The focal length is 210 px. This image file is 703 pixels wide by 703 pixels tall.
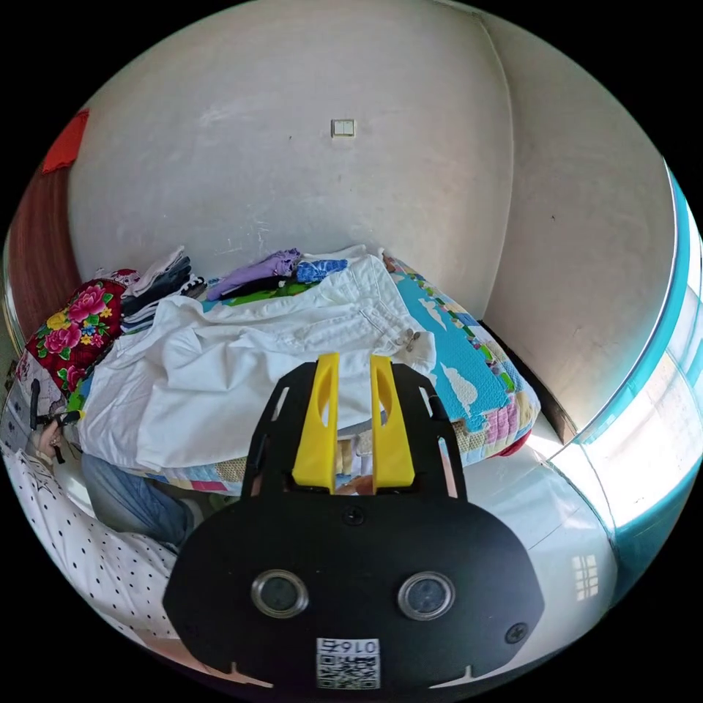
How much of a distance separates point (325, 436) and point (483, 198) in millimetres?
1641

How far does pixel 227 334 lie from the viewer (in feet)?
1.55

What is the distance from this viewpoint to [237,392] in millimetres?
341

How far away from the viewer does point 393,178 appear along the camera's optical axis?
0.83m

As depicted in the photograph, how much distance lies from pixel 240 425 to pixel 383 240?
1.14m

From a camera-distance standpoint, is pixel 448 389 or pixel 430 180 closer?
pixel 448 389

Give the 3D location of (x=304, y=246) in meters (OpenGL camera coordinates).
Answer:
(-0.265, 0.597, -0.994)

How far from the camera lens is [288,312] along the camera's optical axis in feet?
1.80

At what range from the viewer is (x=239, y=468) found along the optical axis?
30.1cm

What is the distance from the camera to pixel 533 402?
1.178 feet

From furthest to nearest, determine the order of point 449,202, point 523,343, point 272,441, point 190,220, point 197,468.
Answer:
point 523,343 > point 449,202 > point 190,220 > point 197,468 > point 272,441

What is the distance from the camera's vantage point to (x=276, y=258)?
0.82 metres

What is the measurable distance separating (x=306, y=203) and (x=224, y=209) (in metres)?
0.43

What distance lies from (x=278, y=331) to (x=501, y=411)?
503 millimetres

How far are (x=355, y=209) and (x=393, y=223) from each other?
230 millimetres

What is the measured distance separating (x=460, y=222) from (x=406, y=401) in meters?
1.46

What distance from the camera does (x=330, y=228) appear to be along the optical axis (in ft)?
3.14

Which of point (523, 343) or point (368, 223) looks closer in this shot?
point (368, 223)

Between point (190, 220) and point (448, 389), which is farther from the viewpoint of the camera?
point (190, 220)

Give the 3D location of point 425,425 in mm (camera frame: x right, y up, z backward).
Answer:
(28, -26, -74)

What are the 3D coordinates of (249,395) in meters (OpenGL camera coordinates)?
(-0.185, -0.067, -0.334)

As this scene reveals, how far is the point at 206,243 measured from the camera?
2.784 ft

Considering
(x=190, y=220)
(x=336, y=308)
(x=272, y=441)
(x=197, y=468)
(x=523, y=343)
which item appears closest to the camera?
(x=272, y=441)
